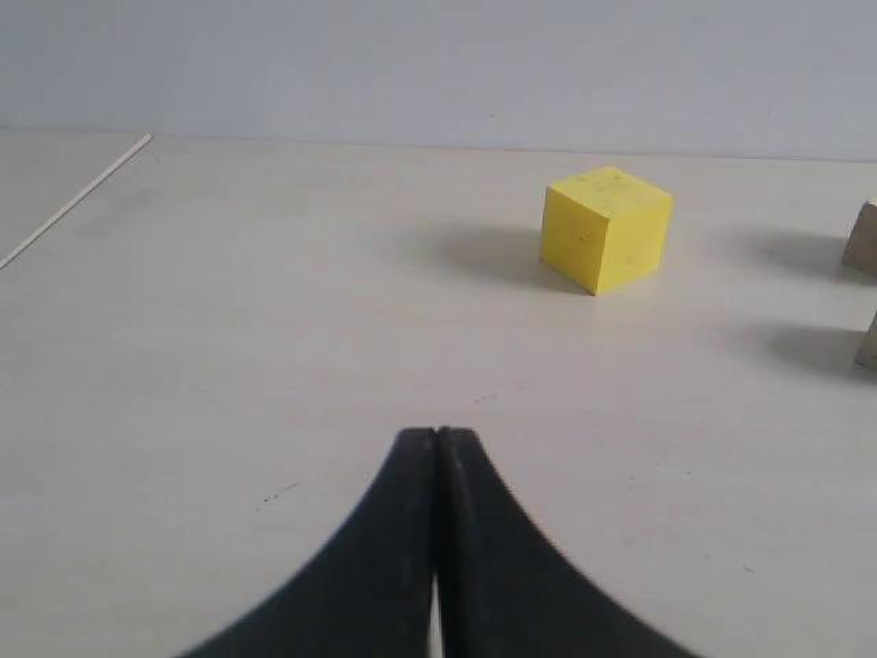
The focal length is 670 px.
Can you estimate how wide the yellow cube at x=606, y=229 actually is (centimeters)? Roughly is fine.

approximately 9 cm

